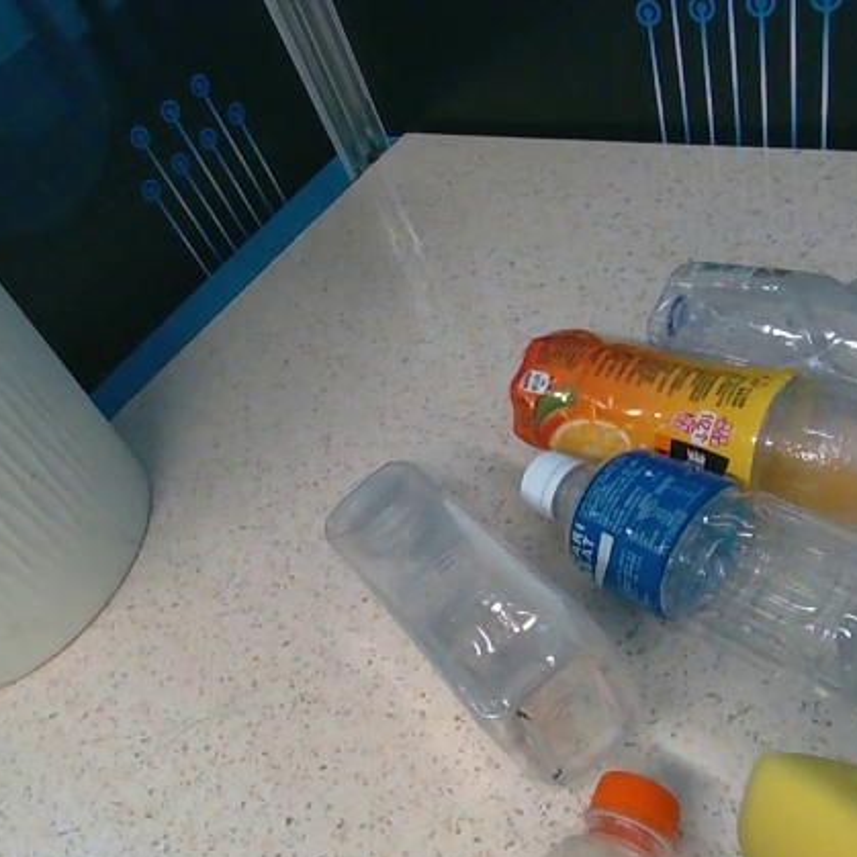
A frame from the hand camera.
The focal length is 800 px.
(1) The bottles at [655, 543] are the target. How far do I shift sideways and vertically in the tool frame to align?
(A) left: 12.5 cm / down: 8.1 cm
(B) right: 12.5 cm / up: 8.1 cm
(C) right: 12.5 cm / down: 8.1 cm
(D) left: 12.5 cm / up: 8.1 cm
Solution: (C)
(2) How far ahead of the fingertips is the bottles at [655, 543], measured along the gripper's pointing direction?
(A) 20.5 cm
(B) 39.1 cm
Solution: (A)
